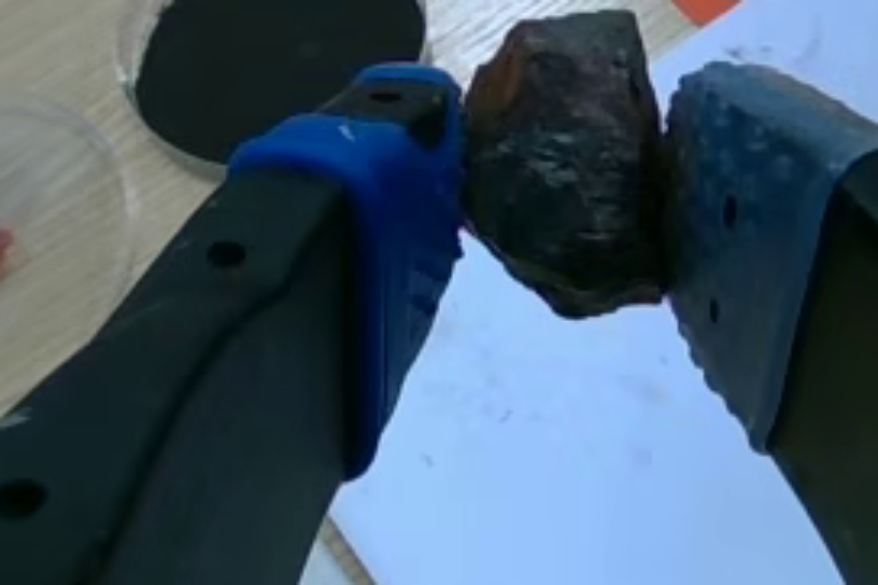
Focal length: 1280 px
End to end, the mineral spans about 3.4 cm.
Relative to the camera, the iron filings sits at a depth of 36.9 cm.
The width across the mineral works out to 2.2 cm.
